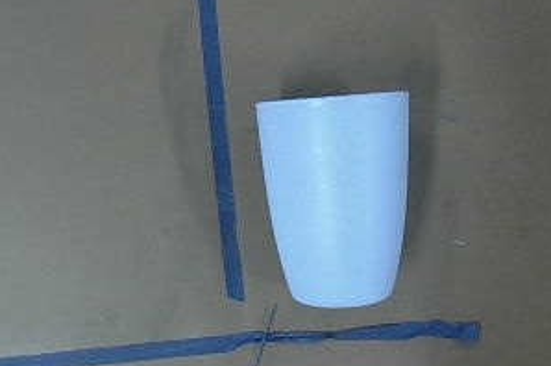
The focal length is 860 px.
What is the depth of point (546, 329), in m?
0.49
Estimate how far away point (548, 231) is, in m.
0.49
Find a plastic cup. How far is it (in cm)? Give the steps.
Location: (333, 150)
Edges: (331, 96), (346, 306)
Size in the image = sqrt((346 - 331)^2 + (306 - 96)^2) = 211 px
True size: about 10.7 cm
Distance from the camera = focal length * true size / size in the image = 860 * 10.7 / 211 = 43.6 cm
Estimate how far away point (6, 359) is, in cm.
49.6
